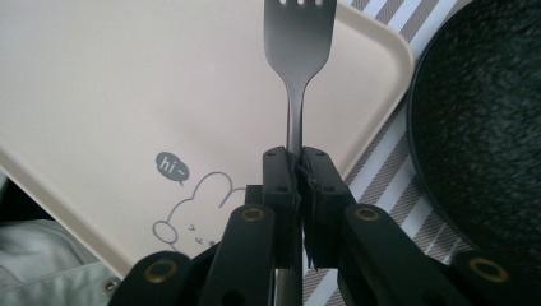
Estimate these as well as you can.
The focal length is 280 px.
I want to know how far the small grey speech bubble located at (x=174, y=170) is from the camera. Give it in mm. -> 223
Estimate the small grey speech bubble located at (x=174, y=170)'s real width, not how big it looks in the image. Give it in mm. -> 17
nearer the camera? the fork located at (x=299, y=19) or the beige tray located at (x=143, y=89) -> fork
